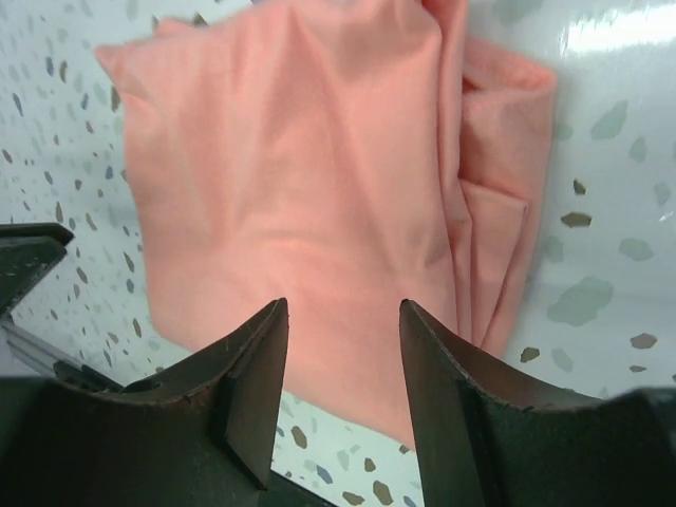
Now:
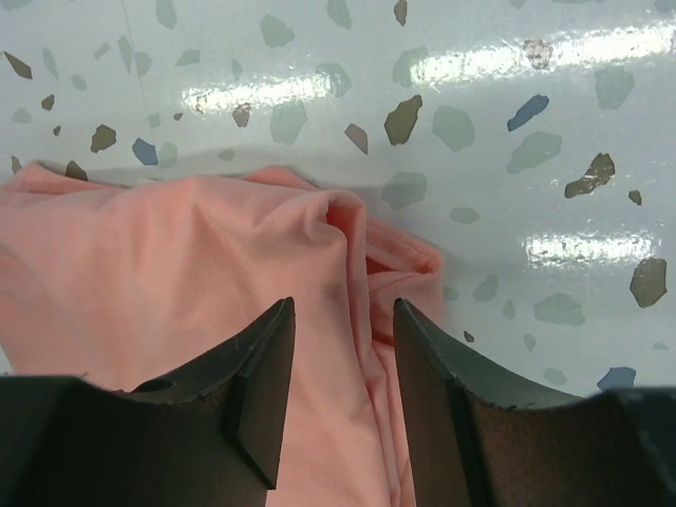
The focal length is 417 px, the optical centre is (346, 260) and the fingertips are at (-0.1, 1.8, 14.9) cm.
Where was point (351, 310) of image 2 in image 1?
[438, 126]
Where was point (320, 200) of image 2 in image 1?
out of view
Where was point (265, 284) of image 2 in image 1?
[354, 112]
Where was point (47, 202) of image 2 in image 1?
[172, 37]
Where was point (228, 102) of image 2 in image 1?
out of view
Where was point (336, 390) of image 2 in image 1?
[415, 233]
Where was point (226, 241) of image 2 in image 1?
[318, 52]
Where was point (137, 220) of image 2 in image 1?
[240, 36]
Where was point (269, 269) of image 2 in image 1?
[359, 91]
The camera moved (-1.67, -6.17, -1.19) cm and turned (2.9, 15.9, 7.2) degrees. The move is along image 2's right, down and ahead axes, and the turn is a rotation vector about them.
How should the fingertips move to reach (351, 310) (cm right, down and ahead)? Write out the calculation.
In image 1: (438, 126)
Lens distortion: small
Without the rotation = (438, 126) rotated by (-2.9, -15.9, -7.2) degrees = (305, 148)
Parallax in y = 148 − 310 = -162 px
Pixels from centre = 148 − 260 = -112 px
Depth = (focal length × move down − pixels from centre × move ahead) / parallax = (417 × (-6.17) − (-112) × (-1.19)) / (-162) = (-2572.89 − 133.28) / (-162) = -2706.17 / (-162) = 16.7 cm
Right of the camera = (x − centre x) × depth / focal length = (351 − 346) × 16.7 / 417 = 0.2 cm
Down from the camera = (y − centre y) × depth / focal length = (310 − 260) × 16.7 / 417 = 2.0 cm
From the fingertips = (right, down, depth) − fingertips = (0.2, 2.0, 16.7) − (-0.1, 1.8, 14.9) = (0.3, 0.2, 1.8) cm
Between the fingers? maybe
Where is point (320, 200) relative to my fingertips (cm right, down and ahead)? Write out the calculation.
In image 1: out of view, so can't triangulate
Depth by eye ≈ 14.5 cm
Right of the camera = (x − centre x) × depth / focal length = (320 − 346) × 14.5 / 417 = -0.9 cm
Down from the camera = (y − centre y) × depth / focal length = (200 − 260) × 14.5 / 417 = -2.1 cm
From the fingertips = (right, down, depth) − fingertips = (-0.9, -2.1, 14.5) − (-0.1, 1.8, 14.9) = (-0.8, -3.9, -0.4) cm
Between the fingers? no
